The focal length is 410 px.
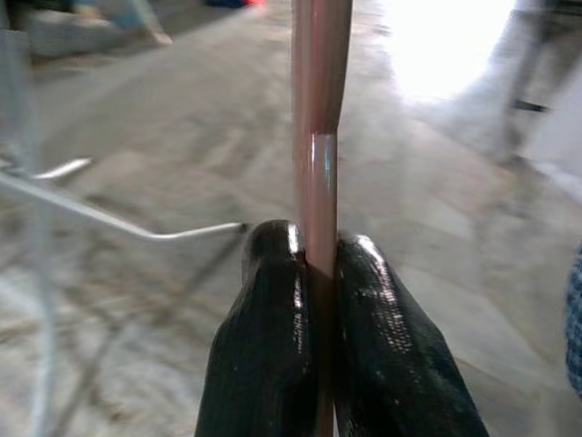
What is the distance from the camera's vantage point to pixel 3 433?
72.8cm

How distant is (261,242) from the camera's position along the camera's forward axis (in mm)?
82

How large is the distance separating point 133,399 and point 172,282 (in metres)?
0.245

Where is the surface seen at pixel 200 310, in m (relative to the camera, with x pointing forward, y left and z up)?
(0.850, 0.191, -0.195)

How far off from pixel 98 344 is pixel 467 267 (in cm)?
79.8

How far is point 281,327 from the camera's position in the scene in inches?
2.39

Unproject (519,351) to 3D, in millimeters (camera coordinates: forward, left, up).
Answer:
(796, -452, -263)

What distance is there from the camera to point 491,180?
1.045m

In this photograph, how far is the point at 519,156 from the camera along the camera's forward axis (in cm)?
110.0

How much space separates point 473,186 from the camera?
1.032 metres

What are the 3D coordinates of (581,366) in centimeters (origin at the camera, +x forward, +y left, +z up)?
(34.6, -24.9, -12.7)

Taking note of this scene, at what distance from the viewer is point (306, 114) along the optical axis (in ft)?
0.244

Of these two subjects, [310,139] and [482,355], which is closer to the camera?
[310,139]

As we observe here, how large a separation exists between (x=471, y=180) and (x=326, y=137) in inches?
42.62

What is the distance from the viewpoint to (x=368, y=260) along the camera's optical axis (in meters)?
0.073

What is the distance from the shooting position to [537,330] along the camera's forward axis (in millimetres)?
811

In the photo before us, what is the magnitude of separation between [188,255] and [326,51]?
35.66 inches

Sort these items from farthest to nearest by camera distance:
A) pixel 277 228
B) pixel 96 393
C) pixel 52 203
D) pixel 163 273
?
1. pixel 163 273
2. pixel 96 393
3. pixel 52 203
4. pixel 277 228

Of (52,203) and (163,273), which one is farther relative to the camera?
(163,273)

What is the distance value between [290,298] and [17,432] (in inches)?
35.74

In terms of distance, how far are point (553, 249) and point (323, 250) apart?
101.2 centimetres

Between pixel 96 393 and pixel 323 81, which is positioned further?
pixel 96 393

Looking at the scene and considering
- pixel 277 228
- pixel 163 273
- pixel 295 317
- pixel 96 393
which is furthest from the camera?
pixel 163 273
